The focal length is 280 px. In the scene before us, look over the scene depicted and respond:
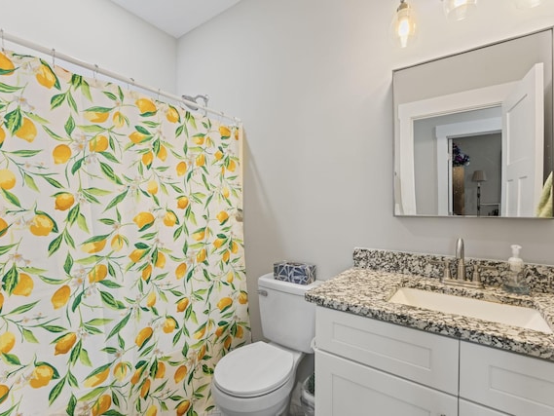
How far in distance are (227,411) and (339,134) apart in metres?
1.44

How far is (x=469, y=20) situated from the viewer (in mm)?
1182

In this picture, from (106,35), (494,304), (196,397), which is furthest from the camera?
(106,35)

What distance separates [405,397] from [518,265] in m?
0.65

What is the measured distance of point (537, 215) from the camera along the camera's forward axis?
3.47 ft

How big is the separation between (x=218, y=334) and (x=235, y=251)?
524 millimetres

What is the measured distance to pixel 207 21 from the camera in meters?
2.19

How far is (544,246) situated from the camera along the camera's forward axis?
3.50 feet

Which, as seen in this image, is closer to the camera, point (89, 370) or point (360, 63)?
point (89, 370)

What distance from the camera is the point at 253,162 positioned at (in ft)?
6.34

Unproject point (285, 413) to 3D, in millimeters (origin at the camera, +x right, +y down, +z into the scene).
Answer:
(53, 1204, 1650)

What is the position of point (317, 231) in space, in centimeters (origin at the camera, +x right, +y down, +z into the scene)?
(24, 14, 165)

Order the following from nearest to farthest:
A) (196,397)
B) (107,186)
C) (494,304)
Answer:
(494,304) → (107,186) → (196,397)

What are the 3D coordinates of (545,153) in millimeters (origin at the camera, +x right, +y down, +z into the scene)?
(1017, -206, 1047)

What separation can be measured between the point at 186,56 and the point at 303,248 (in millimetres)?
1879

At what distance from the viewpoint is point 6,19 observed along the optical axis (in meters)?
1.53

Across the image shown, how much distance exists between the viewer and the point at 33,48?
3.46ft

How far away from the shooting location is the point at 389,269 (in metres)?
1.38

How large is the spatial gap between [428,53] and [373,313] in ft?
3.88

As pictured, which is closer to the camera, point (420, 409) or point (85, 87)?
point (420, 409)

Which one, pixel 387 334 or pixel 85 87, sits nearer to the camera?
pixel 387 334

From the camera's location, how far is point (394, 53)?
1368 millimetres

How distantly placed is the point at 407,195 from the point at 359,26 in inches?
35.9
